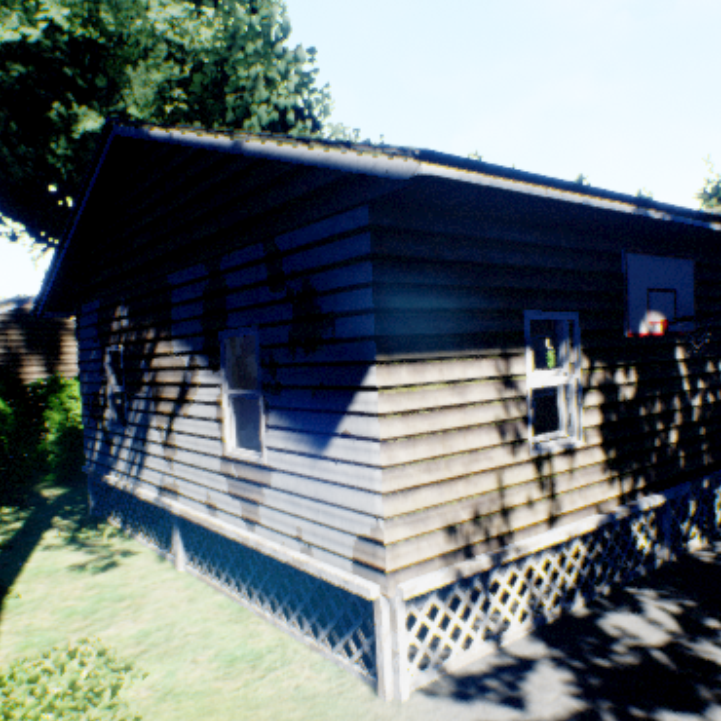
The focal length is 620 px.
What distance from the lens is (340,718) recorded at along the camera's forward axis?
5373 mm

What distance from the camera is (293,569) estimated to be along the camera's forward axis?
699 cm

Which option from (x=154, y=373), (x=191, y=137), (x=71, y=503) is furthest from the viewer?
(x=71, y=503)

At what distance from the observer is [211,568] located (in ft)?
28.8

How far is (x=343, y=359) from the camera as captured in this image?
587 cm

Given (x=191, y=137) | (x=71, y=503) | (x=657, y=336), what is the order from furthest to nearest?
(x=71, y=503) > (x=657, y=336) > (x=191, y=137)

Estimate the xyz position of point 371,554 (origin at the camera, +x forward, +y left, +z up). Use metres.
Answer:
(5.67, -0.10, -1.79)

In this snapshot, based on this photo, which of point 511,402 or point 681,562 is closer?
point 511,402

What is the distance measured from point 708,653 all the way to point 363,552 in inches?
145

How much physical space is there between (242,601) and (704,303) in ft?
26.1

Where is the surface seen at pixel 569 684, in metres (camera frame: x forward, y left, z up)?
(5.70, -1.96, -3.04)

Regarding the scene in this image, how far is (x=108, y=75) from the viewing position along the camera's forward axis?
2447 centimetres

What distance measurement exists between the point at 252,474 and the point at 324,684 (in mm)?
2516

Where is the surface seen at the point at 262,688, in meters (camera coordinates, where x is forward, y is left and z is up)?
(5.93, 0.95, -3.18)

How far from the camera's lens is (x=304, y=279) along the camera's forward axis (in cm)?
634

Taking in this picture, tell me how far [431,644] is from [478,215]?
4.56 metres

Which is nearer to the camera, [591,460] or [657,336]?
[591,460]

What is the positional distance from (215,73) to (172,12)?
4722 millimetres

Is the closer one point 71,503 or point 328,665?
point 328,665

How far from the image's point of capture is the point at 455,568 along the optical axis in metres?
5.93

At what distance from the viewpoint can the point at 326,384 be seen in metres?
6.12

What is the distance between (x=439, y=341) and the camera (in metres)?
5.98

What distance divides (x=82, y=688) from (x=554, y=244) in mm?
6780
